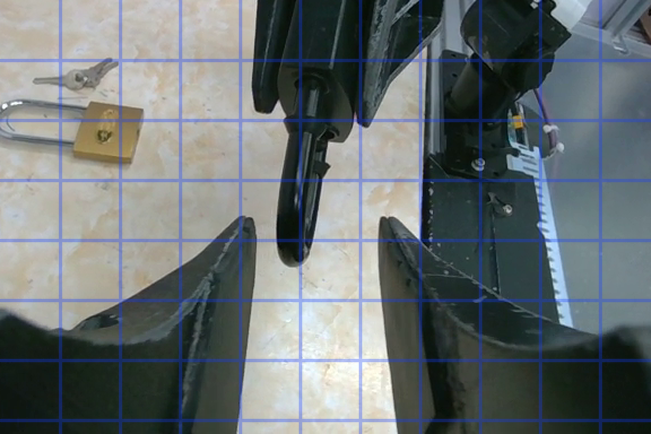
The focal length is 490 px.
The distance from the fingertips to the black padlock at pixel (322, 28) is 6 centimetres.
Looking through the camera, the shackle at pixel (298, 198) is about 14 centimetres away.
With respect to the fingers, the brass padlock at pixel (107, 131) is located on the left.
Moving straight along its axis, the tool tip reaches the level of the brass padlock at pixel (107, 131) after 20 centimetres.
